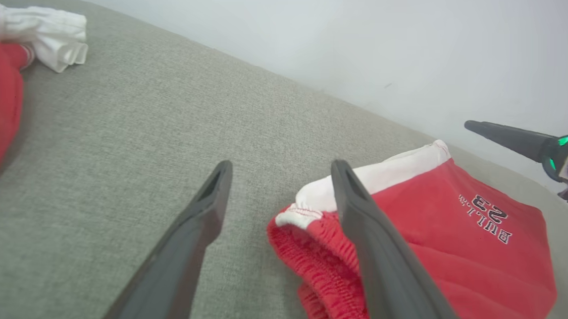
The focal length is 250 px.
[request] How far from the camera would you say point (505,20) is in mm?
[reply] 405 millimeters
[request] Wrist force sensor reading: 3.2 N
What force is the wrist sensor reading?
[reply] The wrist force sensor reads 3.2 N.
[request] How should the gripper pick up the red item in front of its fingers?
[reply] Pinch a raised fold near its edge and lift it slowly so that it doesn't slip or bunch up.
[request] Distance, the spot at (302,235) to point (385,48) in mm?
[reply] 429 millimeters
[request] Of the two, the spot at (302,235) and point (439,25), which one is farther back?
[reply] Point (439,25)
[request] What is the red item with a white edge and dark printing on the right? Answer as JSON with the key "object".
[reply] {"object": "garment"}
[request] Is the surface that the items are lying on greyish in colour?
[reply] Yes, the surface under the items is greyish.
